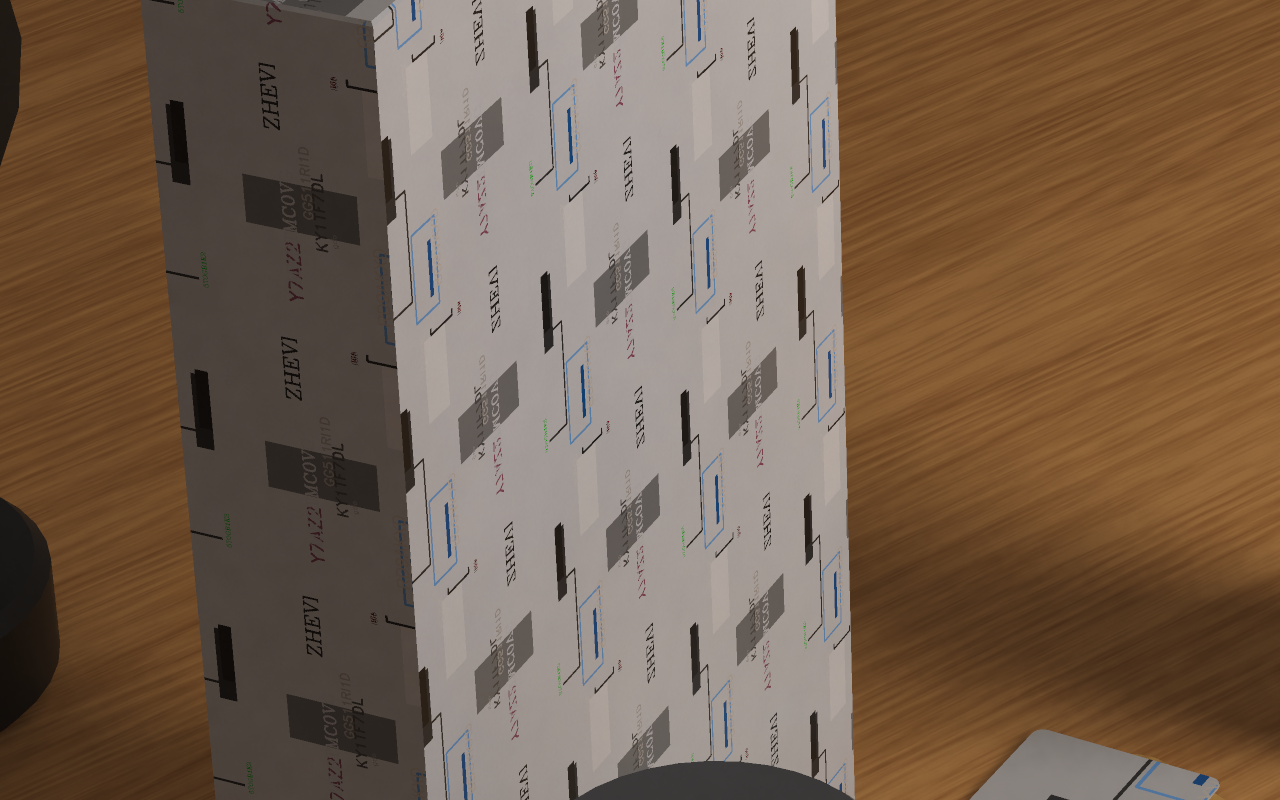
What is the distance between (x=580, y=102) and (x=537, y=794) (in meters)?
0.161

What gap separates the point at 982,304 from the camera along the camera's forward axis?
65.71 inches

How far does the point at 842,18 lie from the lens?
6.033ft

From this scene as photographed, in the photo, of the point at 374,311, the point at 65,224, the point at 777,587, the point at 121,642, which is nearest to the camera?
the point at 374,311

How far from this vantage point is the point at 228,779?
4.030 feet

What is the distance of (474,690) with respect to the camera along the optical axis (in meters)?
1.215

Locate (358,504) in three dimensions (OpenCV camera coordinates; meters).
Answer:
(-0.059, 0.022, 1.173)

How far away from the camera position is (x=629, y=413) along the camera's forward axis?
1.261m

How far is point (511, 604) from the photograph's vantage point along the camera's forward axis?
1.223 meters

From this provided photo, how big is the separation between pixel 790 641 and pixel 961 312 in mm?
308

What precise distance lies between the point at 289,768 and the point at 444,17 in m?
0.181

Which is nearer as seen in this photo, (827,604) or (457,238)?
(457,238)

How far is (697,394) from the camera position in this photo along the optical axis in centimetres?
129.4

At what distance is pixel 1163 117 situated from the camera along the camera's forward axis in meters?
1.769

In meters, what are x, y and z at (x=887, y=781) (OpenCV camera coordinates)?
(0.064, 0.099, 1.452)

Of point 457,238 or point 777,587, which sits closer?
point 457,238

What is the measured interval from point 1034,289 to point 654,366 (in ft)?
1.392

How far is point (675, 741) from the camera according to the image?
4.338ft

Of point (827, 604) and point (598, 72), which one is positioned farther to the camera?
point (827, 604)

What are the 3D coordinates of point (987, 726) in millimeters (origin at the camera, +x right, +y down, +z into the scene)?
(92, 86, 1473)

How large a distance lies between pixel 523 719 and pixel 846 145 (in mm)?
549

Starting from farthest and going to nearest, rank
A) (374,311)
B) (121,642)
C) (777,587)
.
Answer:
(121,642), (777,587), (374,311)

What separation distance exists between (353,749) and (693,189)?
0.157m
